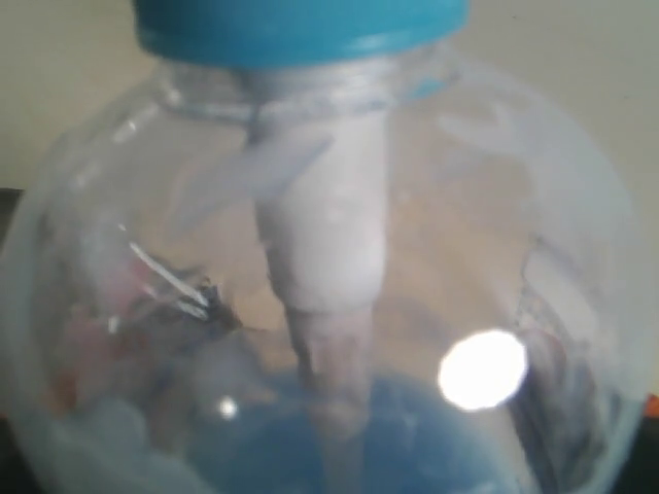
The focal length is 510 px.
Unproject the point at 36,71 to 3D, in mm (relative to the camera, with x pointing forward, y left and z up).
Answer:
(416, 237, 126)

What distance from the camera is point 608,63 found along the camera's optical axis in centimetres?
32.1

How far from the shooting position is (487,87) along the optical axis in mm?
363

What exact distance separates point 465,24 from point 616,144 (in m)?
0.134

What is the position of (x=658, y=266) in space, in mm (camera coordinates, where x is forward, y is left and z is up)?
(338, -218, -26)

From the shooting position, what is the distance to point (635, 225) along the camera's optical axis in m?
0.343

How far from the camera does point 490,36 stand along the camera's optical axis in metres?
0.365

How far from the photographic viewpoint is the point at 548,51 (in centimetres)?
34.3

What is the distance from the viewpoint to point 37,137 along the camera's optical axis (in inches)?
13.59

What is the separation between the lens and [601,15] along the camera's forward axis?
315 millimetres

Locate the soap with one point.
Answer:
(340, 437)

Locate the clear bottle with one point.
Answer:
(330, 237)

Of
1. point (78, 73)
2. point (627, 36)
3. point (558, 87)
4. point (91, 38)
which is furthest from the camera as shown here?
point (91, 38)

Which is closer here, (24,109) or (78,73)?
(24,109)

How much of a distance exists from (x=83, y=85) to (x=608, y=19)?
0.384 metres

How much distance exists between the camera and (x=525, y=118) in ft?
1.160

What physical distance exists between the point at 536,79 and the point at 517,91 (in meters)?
0.014

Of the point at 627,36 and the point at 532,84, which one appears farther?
the point at 532,84

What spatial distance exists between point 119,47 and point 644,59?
0.435 meters
